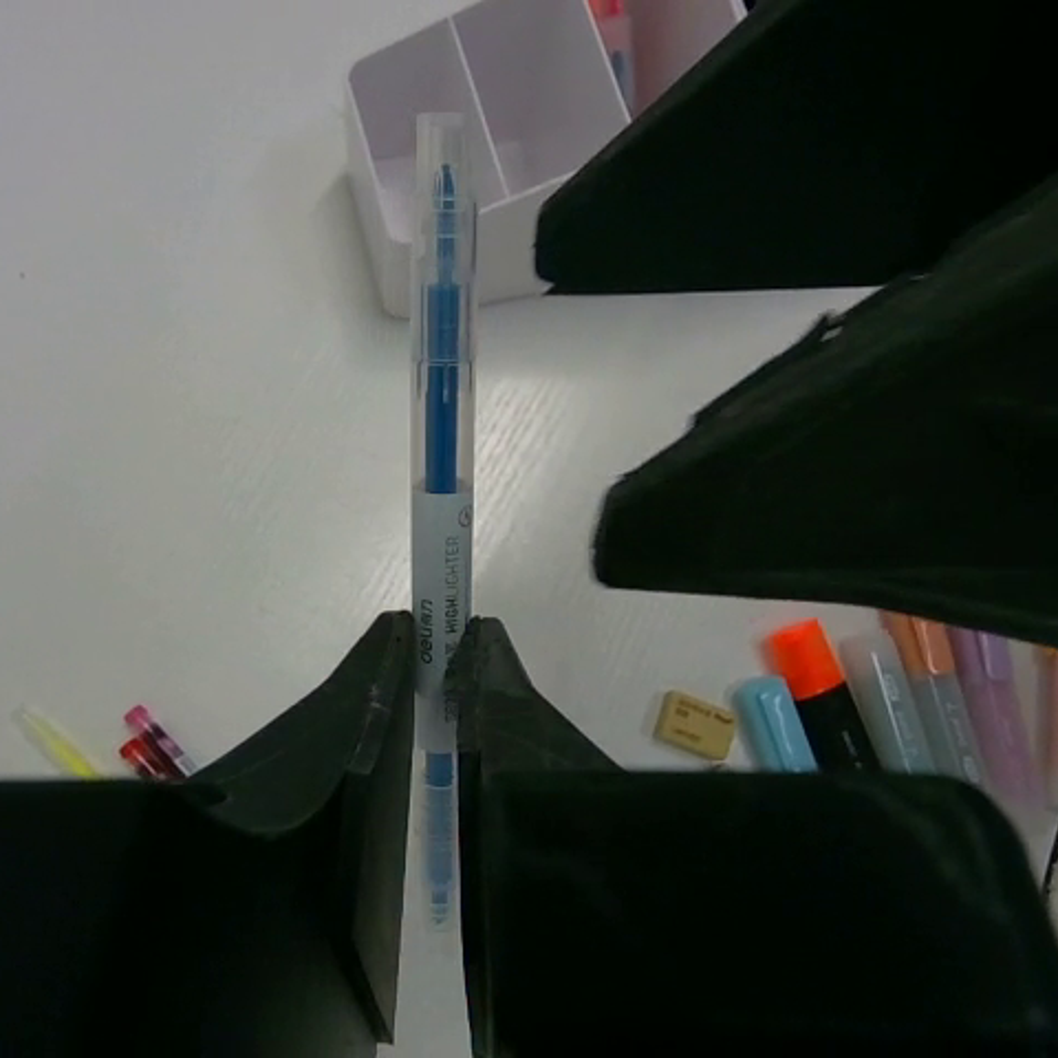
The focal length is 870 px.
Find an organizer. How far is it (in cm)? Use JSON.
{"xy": [521, 67], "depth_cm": 39.6}
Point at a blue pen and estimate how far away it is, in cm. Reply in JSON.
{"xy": [444, 247], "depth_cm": 11.9}
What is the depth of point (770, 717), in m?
0.387
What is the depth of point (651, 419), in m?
0.430
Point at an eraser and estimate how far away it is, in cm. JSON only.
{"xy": [693, 726], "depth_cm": 38.6}
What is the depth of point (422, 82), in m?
0.389
